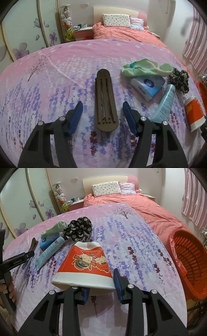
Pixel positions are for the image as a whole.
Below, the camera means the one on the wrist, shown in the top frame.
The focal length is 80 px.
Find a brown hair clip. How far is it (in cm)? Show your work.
Pixel: (105, 101)
Opposite edges: (94, 102), (114, 98)
Span in the image = sqrt((114 - 94)**2 + (102 - 98)**2) = 20 px
Actual span ~ 3.0 cm
Depth = focal length * actual span / span in the image = 80 * 3.0 / 20 = 12.0 cm
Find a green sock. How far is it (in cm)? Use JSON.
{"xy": [143, 68], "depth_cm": 13.6}
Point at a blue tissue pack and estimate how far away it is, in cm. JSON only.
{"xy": [147, 86], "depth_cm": 12.4}
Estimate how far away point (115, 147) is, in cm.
8.5
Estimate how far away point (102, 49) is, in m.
0.239
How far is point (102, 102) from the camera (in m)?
0.118
